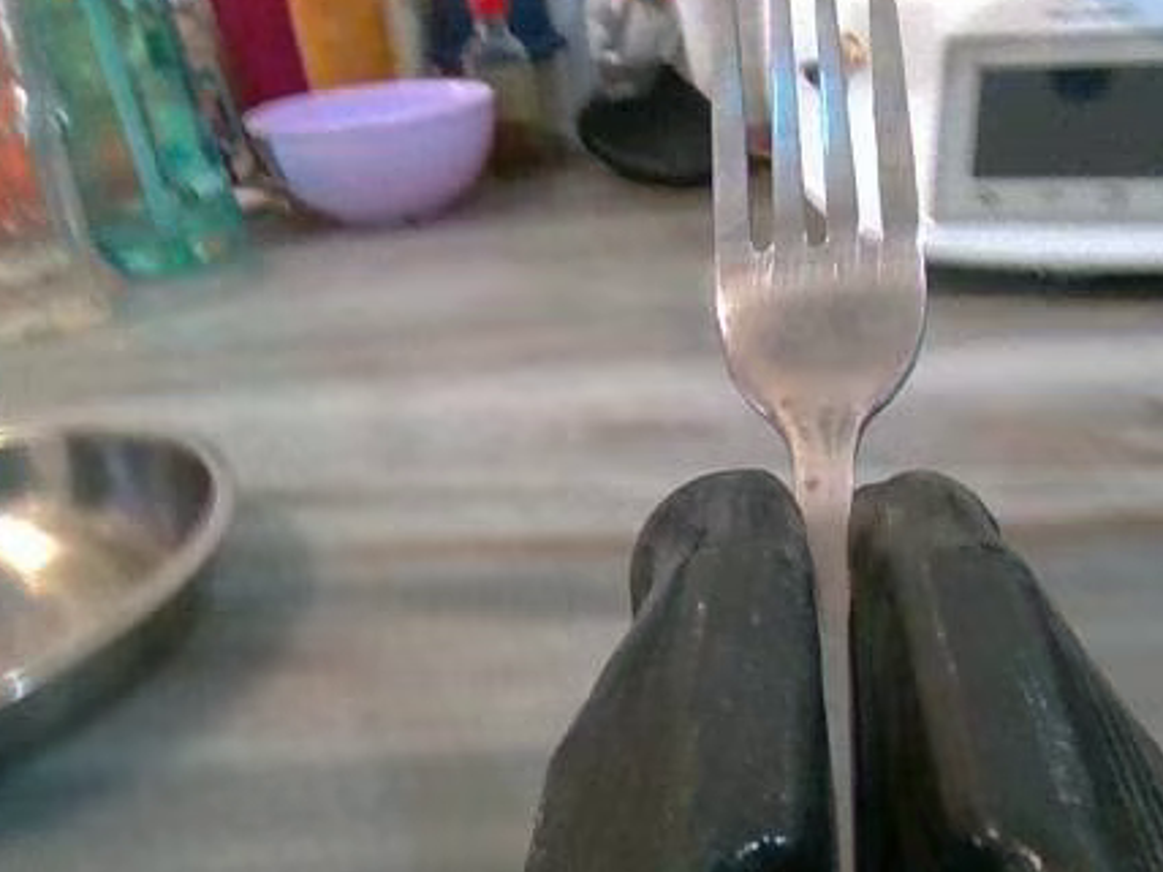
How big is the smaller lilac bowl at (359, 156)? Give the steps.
True span ≈ 11.4 cm
Edges: (277, 168), (489, 138)
Apparent span = √((489 − 277)² + (168 − 138)²) = 214 px
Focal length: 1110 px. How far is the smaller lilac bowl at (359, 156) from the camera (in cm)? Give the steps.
Distance = focal length × true span ÷ apparent span = 1110 × 11.4 ÷ 214 = 59.1 cm
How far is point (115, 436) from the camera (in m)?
0.31
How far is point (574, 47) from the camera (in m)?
0.70
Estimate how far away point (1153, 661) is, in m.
0.24
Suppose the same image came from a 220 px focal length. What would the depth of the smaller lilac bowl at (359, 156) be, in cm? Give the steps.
Distance = focal length × true span ÷ apparent span = 220 × 11.4 ÷ 214 = 11.7 cm
